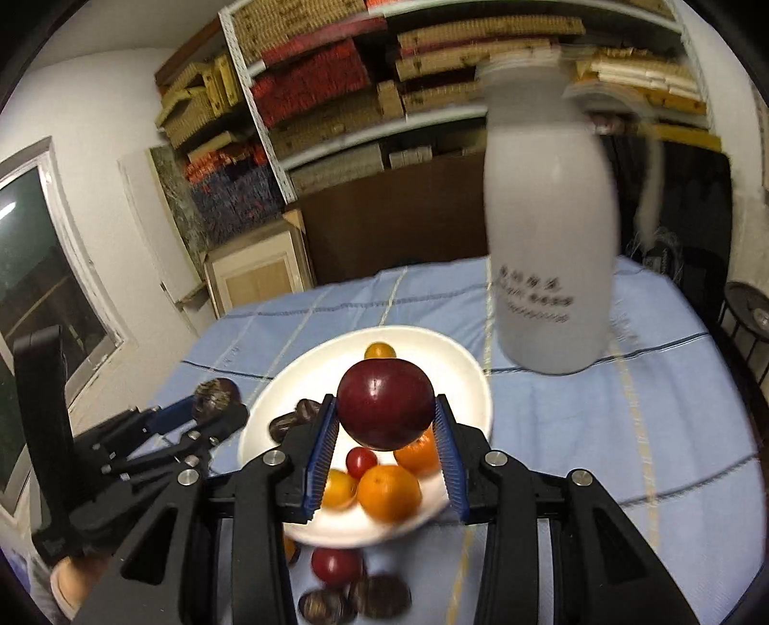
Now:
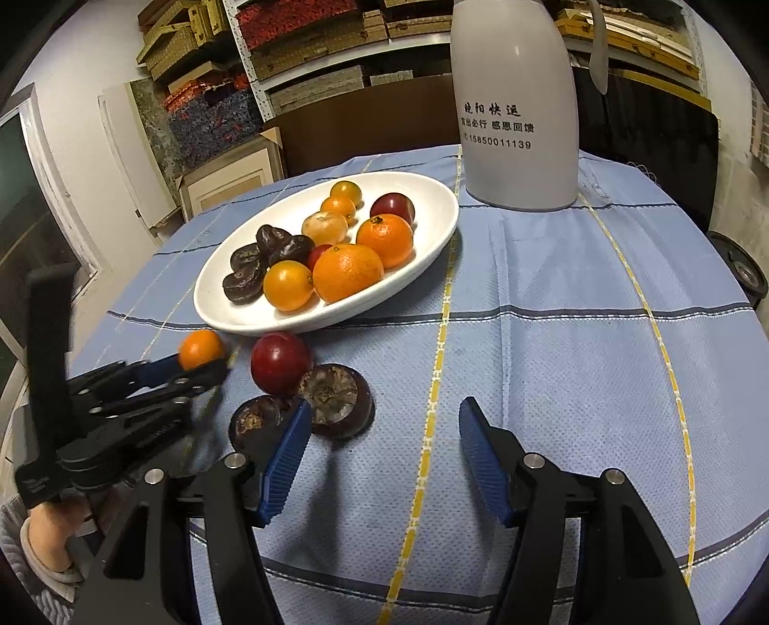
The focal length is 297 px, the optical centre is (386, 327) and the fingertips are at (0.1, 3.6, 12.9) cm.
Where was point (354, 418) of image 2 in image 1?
[396, 612]
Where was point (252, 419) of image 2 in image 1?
[316, 607]
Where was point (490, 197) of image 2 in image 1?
[521, 359]
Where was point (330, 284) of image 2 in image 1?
[374, 509]
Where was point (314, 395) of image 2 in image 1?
[367, 606]
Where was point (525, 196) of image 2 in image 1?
[556, 362]
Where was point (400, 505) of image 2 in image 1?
out of view
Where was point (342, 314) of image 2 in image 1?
[386, 535]
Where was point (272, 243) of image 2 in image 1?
[310, 417]
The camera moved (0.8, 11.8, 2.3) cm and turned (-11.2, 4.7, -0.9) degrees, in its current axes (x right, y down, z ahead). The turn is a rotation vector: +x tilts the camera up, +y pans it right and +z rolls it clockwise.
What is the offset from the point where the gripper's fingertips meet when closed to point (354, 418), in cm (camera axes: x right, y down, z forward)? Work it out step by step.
Match in image 1: (396, 612)
Lens distortion: too large to triangulate
Estimated depth ≈ 14.0 cm
Right of the camera = (x - centre x) * depth / focal length = (354 - 386) * 14.0 / 297 = -1.5 cm
Down from the camera = (y - centre y) * depth / focal length = (418 - 327) * 14.0 / 297 = 4.3 cm
Offset = (right, down, depth) - fingertips = (-1.5, 4.3, 14.0) - (0.1, 3.6, 12.9) = (-1.6, 0.7, 1.1) cm
Between the fingers? maybe
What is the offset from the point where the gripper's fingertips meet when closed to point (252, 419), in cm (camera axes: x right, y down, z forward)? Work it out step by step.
Match in image 1: (316, 607)
Lens distortion: too large to triangulate
Estimated depth ≈ 14.5 cm
Right of the camera ≈ -7.3 cm
Down from the camera ≈ 5.0 cm
Offset = (right, down, depth) - fingertips = (-7.3, 5.0, 14.5) - (0.1, 3.6, 12.9) = (-7.4, 1.4, 1.6) cm
Between the fingers? no
